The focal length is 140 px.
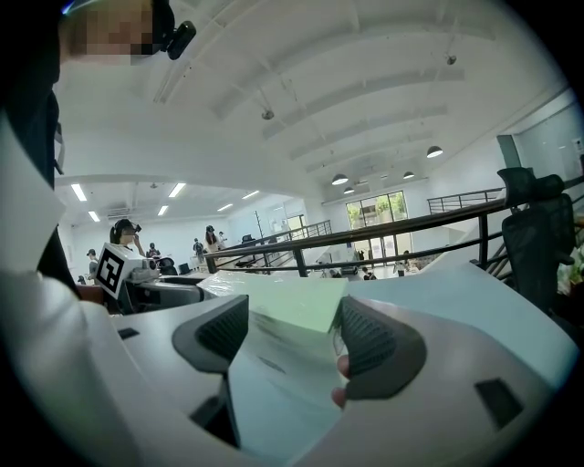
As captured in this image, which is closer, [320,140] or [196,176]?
[196,176]

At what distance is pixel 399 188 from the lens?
5.837 meters

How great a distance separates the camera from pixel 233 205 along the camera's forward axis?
642.6 cm

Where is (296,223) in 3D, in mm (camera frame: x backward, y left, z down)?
(-5996, -206, -235)

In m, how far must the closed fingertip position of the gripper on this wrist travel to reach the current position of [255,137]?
4.124

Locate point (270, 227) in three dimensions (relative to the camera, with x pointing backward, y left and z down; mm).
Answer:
(-6148, 945, -77)

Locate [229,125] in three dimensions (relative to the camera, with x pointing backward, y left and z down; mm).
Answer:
(-2487, 1389, -2334)

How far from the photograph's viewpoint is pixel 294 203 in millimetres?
5874

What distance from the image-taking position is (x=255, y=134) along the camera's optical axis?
3.195 metres

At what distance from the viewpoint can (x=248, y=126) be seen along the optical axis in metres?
2.814

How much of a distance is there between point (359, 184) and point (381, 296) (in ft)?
23.865

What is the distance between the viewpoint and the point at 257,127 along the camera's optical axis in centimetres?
297.1

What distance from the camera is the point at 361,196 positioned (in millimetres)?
6572

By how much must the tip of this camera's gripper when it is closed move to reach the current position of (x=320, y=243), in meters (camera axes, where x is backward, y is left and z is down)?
(-0.903, -0.227, 0.058)

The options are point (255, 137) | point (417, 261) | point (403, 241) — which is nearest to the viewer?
point (255, 137)

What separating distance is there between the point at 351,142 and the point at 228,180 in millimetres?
4485

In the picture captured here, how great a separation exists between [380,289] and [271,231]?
18.722 feet

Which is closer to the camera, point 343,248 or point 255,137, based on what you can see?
point 255,137

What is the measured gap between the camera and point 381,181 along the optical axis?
231.98 inches

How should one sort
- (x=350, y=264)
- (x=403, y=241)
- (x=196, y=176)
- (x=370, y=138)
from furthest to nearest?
1. (x=403, y=241)
2. (x=370, y=138)
3. (x=196, y=176)
4. (x=350, y=264)

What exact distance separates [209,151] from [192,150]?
33.5 cm

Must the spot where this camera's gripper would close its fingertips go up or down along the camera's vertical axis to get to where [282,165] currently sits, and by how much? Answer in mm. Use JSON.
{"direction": "up", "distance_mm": 2177}

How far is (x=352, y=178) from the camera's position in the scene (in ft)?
21.240

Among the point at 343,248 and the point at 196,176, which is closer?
the point at 196,176

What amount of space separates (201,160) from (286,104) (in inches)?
87.41

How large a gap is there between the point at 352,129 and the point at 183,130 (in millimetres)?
4482

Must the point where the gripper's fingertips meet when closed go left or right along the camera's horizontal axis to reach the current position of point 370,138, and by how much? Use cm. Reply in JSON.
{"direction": "right", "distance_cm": 289.3}
